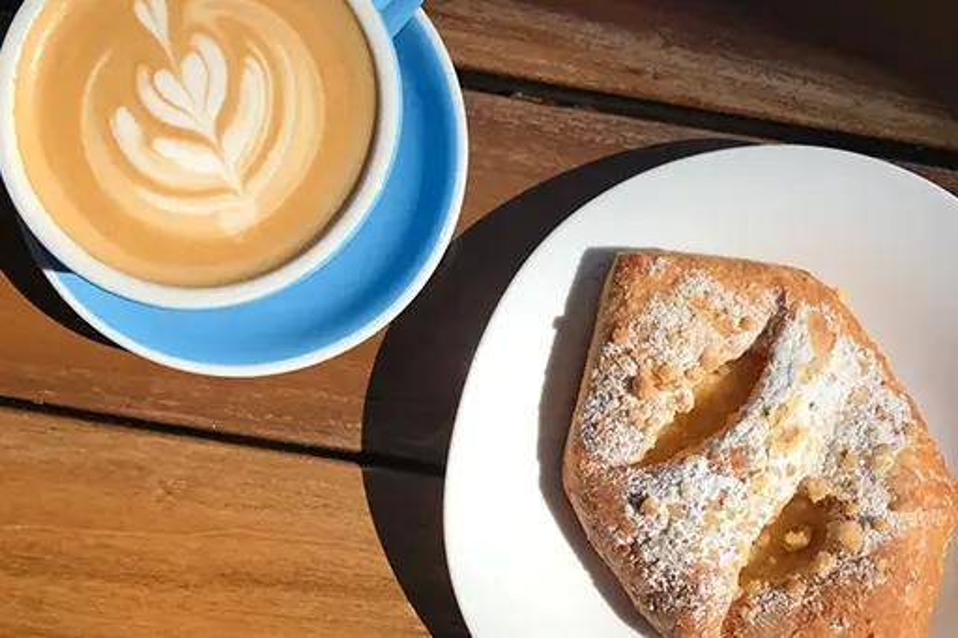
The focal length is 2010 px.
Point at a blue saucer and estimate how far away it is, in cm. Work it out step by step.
Location: (335, 281)
Opposite edges: (163, 363), (466, 146)
Size in pixels = sqrt((466 - 163)^2 + (363 - 146)^2) = 373 px
Physical size ≈ 12.2 cm
Depth = focal length * physical size / size in pixels = 2010 * 12.2 / 373 = 65.7 cm
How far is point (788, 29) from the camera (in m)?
0.698
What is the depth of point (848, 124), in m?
0.697
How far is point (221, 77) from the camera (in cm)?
61.4
